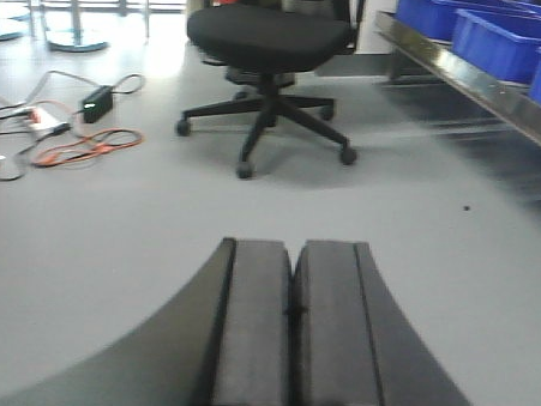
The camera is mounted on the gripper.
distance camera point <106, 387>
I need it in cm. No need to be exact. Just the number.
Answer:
7
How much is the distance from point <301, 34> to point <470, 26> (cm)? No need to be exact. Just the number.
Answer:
59
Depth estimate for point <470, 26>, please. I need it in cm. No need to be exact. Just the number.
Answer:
201
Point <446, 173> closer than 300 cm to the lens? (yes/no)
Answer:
yes
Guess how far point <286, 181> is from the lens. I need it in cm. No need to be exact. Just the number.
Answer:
192
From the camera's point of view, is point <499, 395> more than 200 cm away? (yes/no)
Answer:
no
